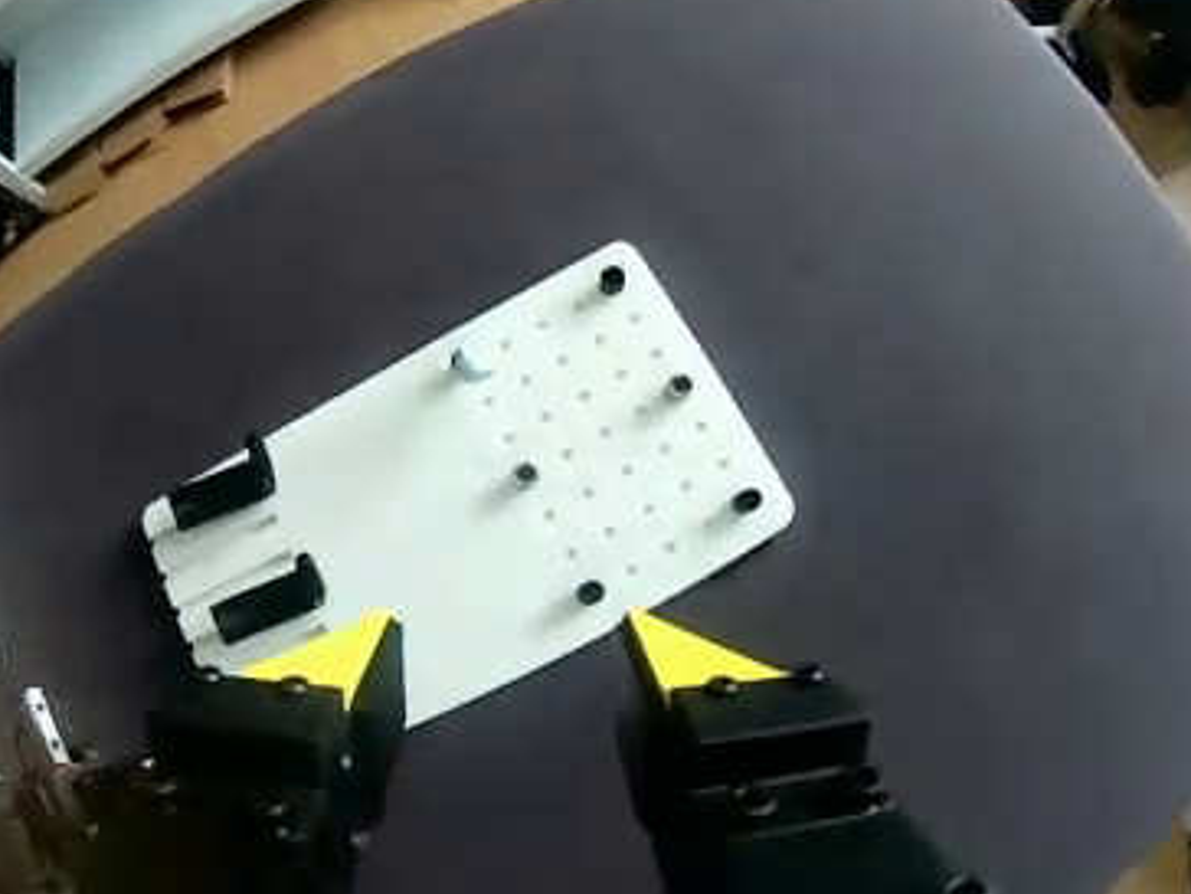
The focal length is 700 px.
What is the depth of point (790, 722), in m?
0.073
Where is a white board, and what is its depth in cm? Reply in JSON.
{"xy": [508, 469], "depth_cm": 31.6}
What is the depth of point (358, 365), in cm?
34.7
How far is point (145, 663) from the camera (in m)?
0.317
